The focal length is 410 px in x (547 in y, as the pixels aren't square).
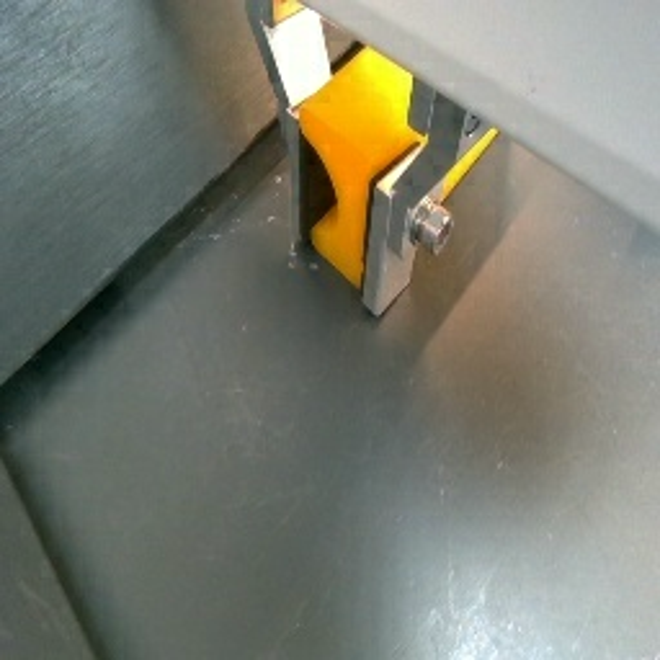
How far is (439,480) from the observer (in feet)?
0.39

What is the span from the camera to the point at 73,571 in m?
0.11

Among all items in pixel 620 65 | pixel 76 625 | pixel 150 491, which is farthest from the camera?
pixel 150 491

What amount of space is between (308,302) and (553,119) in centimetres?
9.6

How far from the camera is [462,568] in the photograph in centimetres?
10.8

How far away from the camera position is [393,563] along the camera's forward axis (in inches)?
4.31

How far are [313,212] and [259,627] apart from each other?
10.5 cm

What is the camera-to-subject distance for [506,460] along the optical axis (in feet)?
0.39

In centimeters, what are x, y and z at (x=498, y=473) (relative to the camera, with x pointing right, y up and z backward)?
(5.2, -3.1, -11.7)

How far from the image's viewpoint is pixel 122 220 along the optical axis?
146 millimetres

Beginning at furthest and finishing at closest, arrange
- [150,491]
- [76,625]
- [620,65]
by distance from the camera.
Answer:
[150,491], [76,625], [620,65]

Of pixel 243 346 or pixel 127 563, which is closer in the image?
pixel 127 563

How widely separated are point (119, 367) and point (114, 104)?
7.2 centimetres

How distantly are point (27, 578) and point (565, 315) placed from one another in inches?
6.70

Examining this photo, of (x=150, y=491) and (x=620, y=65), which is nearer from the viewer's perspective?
(x=620, y=65)

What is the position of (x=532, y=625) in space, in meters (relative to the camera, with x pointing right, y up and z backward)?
(0.053, -0.056, -0.101)

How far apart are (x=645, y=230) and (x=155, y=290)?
18.5cm

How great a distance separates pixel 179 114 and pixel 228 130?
0.02m

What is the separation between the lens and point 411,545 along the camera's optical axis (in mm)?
111

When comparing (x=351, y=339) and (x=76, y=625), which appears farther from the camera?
(x=351, y=339)

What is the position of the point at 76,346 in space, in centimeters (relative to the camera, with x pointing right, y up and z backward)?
(-9.0, -0.4, -14.6)

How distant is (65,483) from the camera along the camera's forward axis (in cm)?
12.5

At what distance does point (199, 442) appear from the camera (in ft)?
0.42
